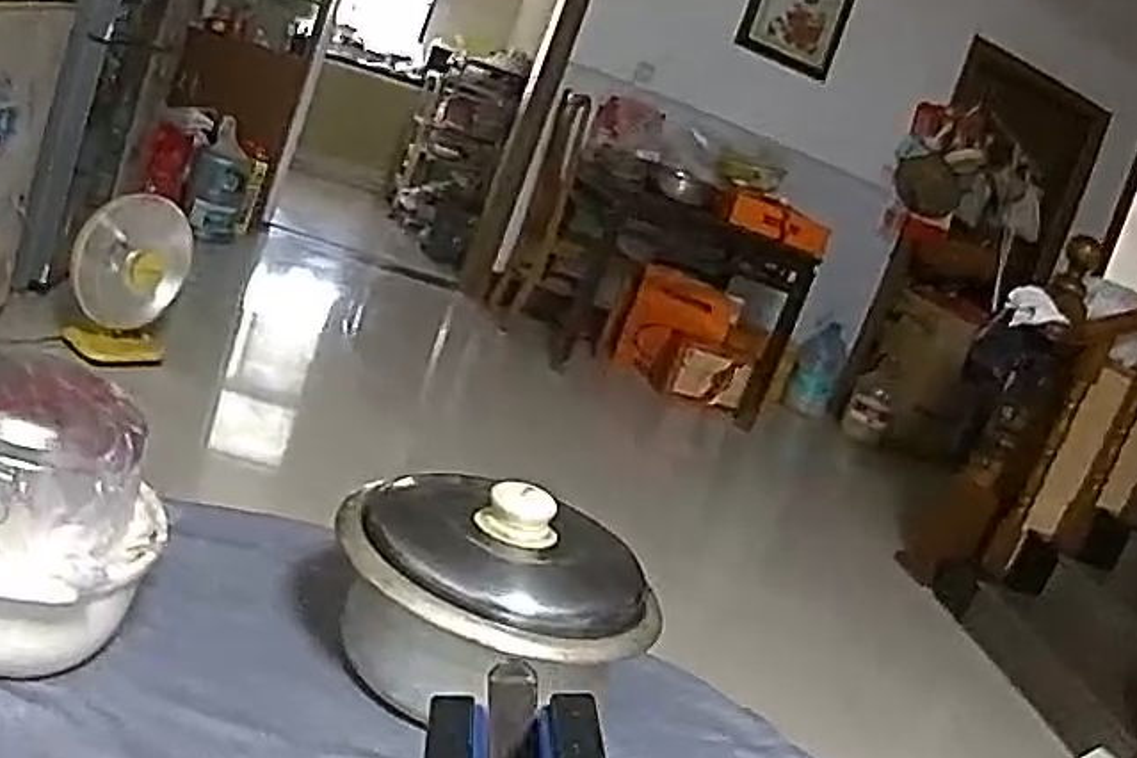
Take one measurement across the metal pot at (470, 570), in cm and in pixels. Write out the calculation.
Actual span ≈ 19.5 cm
Opposite edges: (344, 610), (639, 563)
Span in pixels = √((639 - 344)² + (610 - 563)²) = 299 px
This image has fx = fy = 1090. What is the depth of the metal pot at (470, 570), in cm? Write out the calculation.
Depth = focal length × actual span / span in pixels = 1090 × 19.5 / 299 = 71.1 cm
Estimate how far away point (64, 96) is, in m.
2.646
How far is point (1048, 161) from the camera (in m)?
4.967
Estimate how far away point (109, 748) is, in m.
0.545
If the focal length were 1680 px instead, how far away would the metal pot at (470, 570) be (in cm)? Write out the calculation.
Depth = focal length × actual span / span in pixels = 1680 × 19.5 / 299 = 109.6 cm
